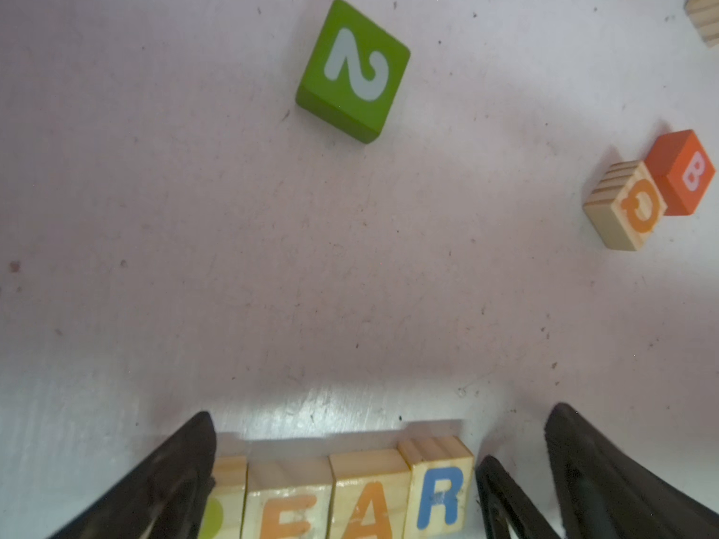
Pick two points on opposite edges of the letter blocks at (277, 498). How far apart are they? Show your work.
Actual size: about 2.9 cm
Edge pixels: (245, 498), (330, 498)
Size in the image = 330 - 245 = 85 px
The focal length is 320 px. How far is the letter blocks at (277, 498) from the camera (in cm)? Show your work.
Depth = focal length * actual size / size in the image = 320 * 2.9 / 85 = 10.9 cm
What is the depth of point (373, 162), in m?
0.122
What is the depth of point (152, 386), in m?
0.103
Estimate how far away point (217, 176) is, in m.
0.105
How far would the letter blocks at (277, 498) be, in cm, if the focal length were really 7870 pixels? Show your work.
Depth = focal length * actual size / size in the image = 7870 * 2.9 / 85 = 268.5 cm
